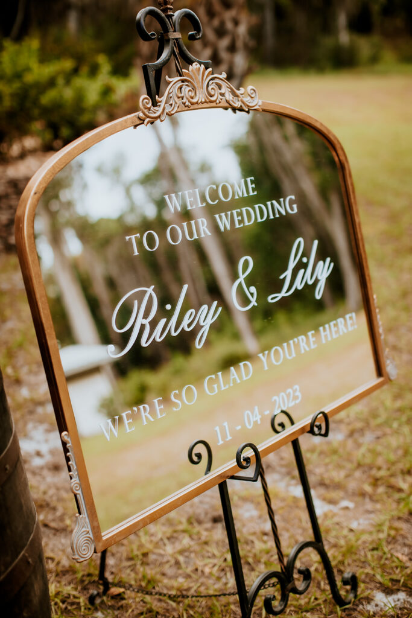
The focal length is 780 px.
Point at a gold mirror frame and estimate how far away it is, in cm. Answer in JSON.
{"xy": [171, 104], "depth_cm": 141.0}
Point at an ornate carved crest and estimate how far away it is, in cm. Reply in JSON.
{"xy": [82, 519], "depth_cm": 129.3}
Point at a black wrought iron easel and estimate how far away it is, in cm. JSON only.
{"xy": [231, 535], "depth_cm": 147.0}
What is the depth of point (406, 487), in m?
2.033
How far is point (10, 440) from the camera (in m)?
1.299
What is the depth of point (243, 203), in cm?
155.6
